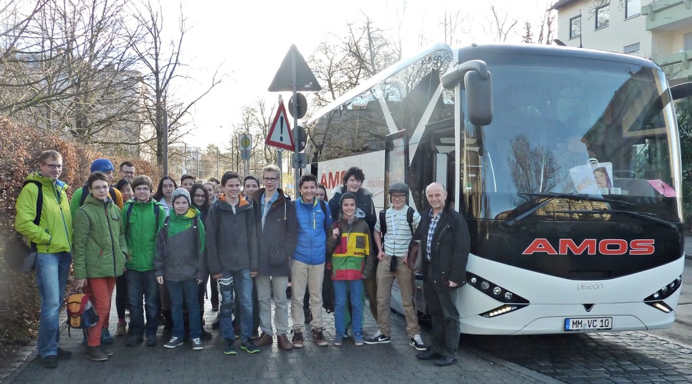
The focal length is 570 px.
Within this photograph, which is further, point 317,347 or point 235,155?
point 235,155

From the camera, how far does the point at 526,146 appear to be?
17.8 feet

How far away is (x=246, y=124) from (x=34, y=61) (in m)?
34.7

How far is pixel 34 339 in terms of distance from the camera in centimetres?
609

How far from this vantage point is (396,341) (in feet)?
20.8

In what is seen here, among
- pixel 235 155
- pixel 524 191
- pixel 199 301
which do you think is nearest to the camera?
pixel 524 191

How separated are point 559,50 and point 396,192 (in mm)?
2176

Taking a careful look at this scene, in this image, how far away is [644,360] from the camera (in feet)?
18.9

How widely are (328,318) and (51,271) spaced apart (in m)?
3.51

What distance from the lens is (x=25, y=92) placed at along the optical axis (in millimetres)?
8078

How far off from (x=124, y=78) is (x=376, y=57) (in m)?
17.5

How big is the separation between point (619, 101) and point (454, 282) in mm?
2458

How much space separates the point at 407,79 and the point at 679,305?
5.08 meters

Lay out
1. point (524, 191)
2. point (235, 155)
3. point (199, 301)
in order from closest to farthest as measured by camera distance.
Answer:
point (524, 191), point (199, 301), point (235, 155)

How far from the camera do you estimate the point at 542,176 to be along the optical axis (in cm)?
534

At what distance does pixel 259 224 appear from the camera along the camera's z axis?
6.01 metres

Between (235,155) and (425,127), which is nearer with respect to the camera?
(425,127)

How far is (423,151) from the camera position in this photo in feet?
21.7

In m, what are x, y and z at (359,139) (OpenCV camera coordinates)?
(0.23, -0.86, 9.45)

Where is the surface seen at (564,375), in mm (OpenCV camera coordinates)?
(2011, 1688, 5289)

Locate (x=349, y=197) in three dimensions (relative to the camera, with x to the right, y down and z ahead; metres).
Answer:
(0.03, 0.05, 6.19)

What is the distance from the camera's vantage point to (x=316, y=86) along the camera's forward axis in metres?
8.73
